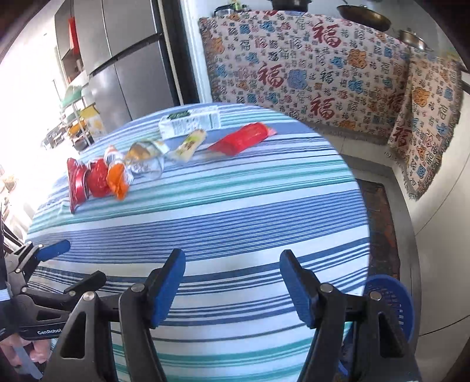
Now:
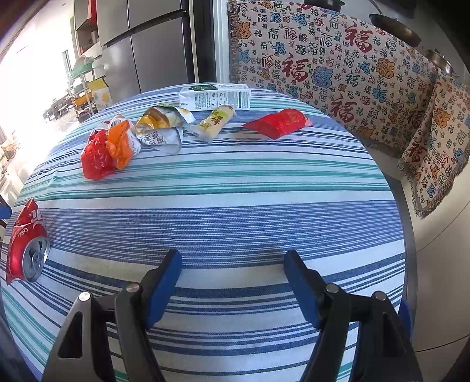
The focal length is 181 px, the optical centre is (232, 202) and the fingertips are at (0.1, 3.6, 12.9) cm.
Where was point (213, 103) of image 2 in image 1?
[188, 128]
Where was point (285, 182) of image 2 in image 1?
[247, 189]
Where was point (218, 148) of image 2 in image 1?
[192, 169]
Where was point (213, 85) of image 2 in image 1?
[187, 111]
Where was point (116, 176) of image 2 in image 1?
[114, 200]
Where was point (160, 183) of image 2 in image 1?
[149, 203]
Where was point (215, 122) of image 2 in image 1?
[188, 147]
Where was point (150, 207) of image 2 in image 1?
[143, 222]
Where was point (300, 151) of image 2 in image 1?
[262, 160]
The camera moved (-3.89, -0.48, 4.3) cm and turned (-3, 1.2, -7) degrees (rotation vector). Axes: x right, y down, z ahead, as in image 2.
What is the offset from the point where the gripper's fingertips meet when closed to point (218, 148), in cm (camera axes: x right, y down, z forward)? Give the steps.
In image 1: (192, 169)
Lens distortion: too large to triangulate
Depth ≈ 19.6 cm
Right of the camera ≈ -1.5 cm
Down from the camera ≈ -6.0 cm
Offset = (right, down, depth) - fingertips = (-1.5, -6.0, 19.6) - (0.1, 3.6, 12.9) = (-1.6, -9.6, 6.7) cm
Would closing now pinch that exact spot? no
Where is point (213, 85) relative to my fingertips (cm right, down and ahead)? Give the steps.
In image 1: (187, 111)
Lens distortion: too large to triangulate
Depth ≈ 25.9 cm
Right of the camera ≈ -3.3 cm
Down from the camera ≈ -19.8 cm
Offset = (right, down, depth) - fingertips = (-3.3, -19.8, 25.9) - (0.1, 3.6, 12.9) = (-3.4, -23.4, 13.0) cm
Would closing now pinch that exact spot? no
